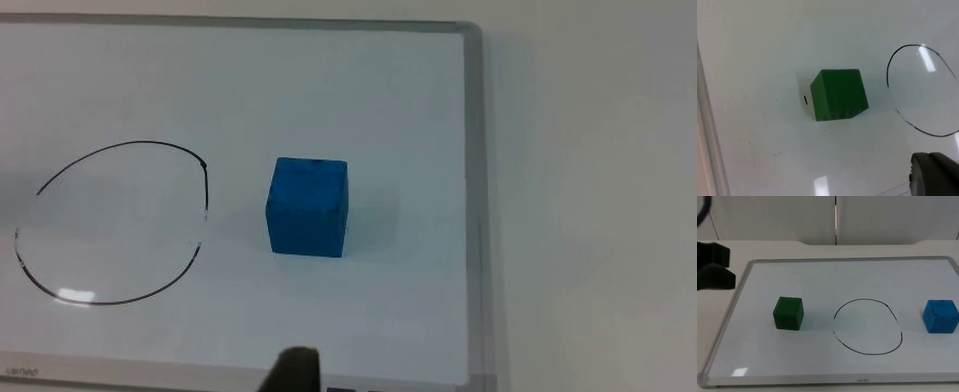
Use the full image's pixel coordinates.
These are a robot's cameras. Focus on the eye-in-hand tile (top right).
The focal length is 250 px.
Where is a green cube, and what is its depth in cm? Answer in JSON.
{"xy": [839, 94], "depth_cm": 27.5}
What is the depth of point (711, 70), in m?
0.293
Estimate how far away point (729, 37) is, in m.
0.316
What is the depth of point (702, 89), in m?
0.282
